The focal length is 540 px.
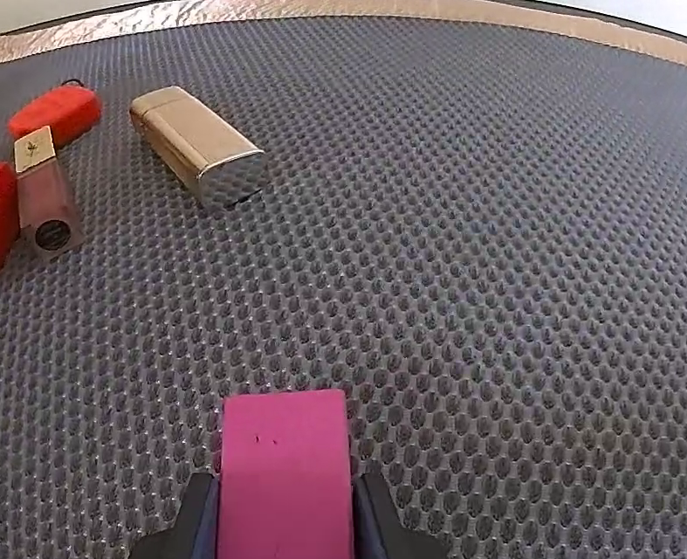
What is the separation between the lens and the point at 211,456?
14.2 cm

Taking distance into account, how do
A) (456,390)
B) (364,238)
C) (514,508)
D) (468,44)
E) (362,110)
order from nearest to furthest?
(514,508) < (456,390) < (364,238) < (362,110) < (468,44)

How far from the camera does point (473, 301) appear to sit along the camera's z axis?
0.180 meters

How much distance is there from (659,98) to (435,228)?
0.209 m

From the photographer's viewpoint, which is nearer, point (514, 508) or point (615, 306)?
point (514, 508)

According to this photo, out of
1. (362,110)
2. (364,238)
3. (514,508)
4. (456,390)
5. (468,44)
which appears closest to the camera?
(514,508)

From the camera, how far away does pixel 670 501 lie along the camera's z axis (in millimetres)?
128

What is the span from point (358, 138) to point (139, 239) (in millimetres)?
108

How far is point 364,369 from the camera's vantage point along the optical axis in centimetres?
16.1

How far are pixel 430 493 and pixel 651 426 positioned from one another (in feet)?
0.251

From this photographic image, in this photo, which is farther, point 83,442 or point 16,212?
point 16,212

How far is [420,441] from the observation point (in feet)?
0.482

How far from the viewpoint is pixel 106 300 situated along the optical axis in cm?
18.1

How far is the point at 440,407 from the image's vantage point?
15.1 cm

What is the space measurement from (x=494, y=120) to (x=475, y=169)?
0.151 feet

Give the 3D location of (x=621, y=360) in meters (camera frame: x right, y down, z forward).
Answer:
(0.092, 0.023, 0.159)

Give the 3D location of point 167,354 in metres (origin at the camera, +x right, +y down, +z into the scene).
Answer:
(-0.056, 0.023, 0.166)

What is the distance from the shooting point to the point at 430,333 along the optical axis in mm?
168

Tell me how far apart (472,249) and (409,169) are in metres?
0.050

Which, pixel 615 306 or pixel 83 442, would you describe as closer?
pixel 83 442

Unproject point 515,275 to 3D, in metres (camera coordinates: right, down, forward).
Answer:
(0.061, -0.003, 0.184)

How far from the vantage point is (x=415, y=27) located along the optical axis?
0.334m

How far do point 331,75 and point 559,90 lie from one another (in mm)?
129
